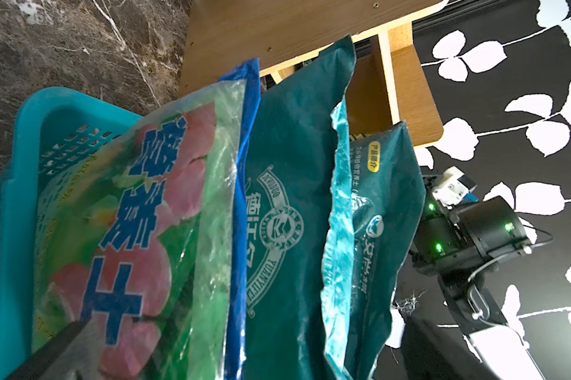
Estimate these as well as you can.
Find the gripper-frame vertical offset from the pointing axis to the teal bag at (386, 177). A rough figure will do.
Down 4 cm
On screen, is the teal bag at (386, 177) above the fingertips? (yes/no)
Yes
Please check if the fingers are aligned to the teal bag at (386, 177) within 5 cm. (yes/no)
No
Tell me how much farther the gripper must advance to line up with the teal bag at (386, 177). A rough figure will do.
15 cm
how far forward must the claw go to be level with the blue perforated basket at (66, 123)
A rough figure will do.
14 cm
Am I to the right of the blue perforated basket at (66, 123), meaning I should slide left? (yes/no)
Yes
